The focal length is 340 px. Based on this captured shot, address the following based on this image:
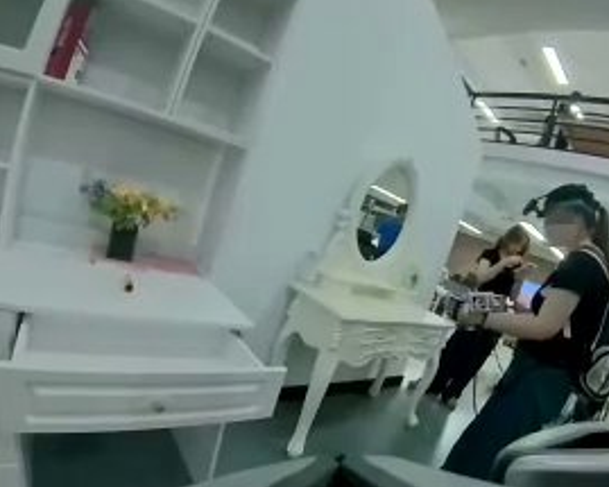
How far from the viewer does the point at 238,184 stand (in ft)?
4.083

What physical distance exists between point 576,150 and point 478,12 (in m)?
2.332

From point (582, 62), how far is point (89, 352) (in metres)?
6.057

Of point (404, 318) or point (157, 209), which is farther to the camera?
point (404, 318)

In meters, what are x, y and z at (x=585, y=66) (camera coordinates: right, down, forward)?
(3.870, -2.687, 3.785)

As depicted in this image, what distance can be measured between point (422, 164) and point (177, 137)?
1.516 meters

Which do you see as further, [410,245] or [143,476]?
[410,245]

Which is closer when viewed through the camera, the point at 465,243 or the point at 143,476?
the point at 143,476

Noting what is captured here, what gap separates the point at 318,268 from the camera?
1.739 m

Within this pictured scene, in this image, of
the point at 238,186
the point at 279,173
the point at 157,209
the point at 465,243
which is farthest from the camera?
the point at 465,243

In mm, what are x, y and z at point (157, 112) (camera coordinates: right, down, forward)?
(-463, -421, 1041)

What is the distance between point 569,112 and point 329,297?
4.750 meters

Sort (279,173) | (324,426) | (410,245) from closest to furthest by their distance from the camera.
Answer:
(279,173), (324,426), (410,245)

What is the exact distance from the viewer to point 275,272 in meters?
1.729

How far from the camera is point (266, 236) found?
1.648 m

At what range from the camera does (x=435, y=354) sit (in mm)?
1962

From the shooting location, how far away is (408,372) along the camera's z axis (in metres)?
2.698

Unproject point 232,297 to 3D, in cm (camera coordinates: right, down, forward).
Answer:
(-35.1, 25.6, 161.8)

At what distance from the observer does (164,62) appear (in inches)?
47.78

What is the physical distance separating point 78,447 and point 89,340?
0.747 meters

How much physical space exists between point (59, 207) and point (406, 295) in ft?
6.262

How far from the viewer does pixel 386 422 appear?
2.018m

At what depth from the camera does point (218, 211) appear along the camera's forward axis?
1.334m
